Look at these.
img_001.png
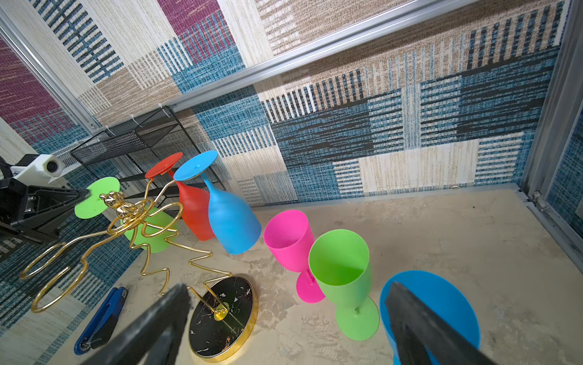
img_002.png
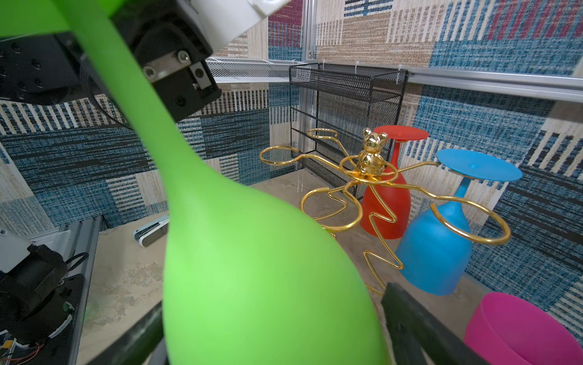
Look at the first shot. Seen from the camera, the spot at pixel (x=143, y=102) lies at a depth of 619mm.
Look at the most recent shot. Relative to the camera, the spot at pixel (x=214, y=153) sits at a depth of 731mm.
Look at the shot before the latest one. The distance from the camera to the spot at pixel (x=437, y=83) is 413mm.
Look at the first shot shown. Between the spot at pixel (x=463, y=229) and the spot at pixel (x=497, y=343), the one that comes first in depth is the spot at pixel (x=497, y=343).
